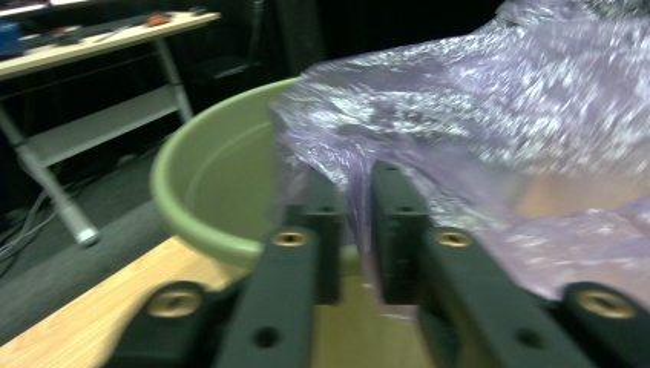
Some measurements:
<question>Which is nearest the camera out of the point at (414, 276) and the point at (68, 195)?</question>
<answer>the point at (414, 276)</answer>
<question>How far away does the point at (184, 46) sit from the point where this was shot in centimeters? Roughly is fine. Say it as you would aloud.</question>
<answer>one hundred ninety-nine centimetres</answer>
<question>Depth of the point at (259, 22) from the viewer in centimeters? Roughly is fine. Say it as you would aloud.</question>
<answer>one hundred seventy-eight centimetres</answer>
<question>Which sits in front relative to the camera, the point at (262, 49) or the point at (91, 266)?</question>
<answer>the point at (91, 266)</answer>
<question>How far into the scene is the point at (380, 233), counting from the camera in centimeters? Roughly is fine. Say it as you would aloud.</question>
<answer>nine centimetres</answer>
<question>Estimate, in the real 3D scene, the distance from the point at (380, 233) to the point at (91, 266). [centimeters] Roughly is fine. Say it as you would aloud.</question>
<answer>one hundred fifty-nine centimetres</answer>
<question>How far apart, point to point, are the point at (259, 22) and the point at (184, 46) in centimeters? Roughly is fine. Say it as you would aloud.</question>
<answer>fifty-four centimetres</answer>
